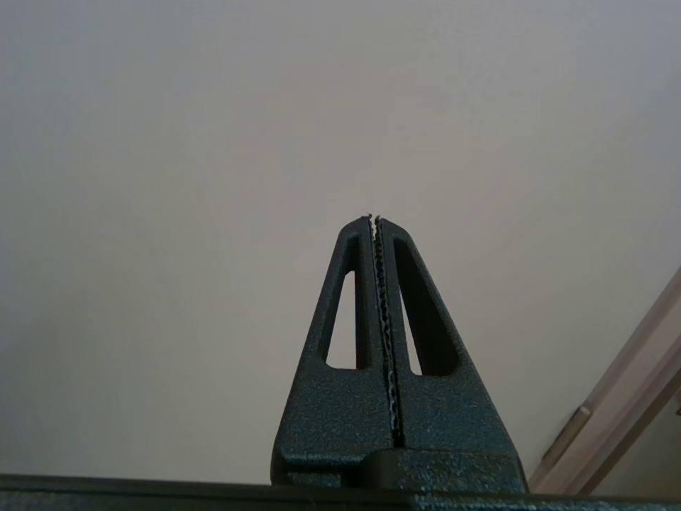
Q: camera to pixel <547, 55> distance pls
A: 0.402 m.
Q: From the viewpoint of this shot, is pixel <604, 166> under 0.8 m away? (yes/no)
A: Yes.
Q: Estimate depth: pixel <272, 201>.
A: 0.463 m.
